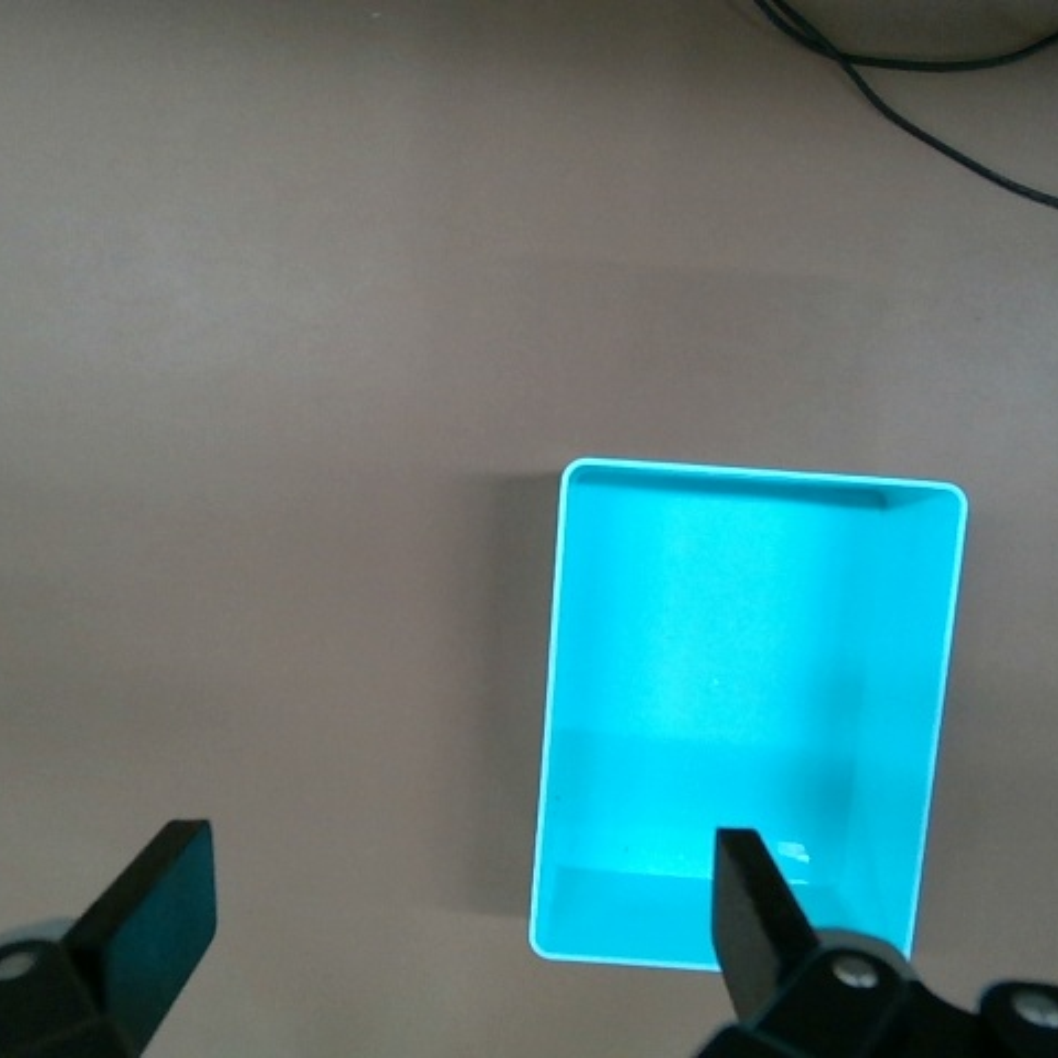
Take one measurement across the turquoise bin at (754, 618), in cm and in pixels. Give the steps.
Physical span: about 25.9 cm
Opposite edges: (547, 706), (937, 734)
Apparent span = sqrt((937 - 547)^2 + (734 - 706)^2) = 391 px
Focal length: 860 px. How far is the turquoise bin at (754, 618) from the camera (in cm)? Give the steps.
Distance = focal length * physical span / apparent span = 860 * 25.9 / 391 = 57.0 cm
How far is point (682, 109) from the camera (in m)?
0.572
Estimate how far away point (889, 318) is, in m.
0.583
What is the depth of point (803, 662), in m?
0.612
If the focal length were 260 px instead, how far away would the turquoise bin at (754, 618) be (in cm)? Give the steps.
Distance = focal length * physical span / apparent span = 260 * 25.9 / 391 = 17.2 cm
